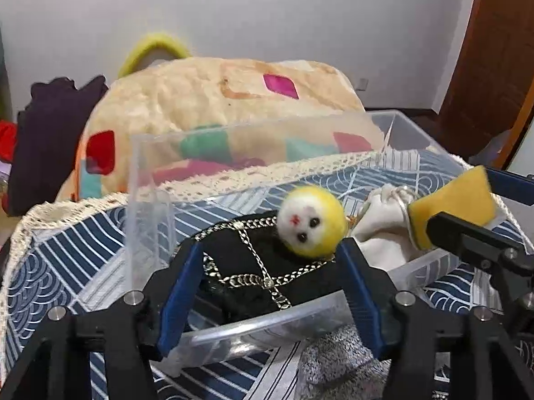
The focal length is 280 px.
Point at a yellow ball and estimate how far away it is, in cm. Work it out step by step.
Pixel: (311, 225)
Endpoints: (292, 251), (330, 193)
Size in the image = √((330 - 292)² + (251 - 193)²) = 69 px
Real size ≈ 4.5 cm
Depth = focal length · real size / size in the image = 280 · 4.5 / 69 = 18.3 cm
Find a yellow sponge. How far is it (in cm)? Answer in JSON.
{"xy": [465, 198], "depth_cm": 14.5}
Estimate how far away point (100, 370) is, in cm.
12.6
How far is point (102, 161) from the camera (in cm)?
47.0
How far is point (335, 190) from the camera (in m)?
0.275
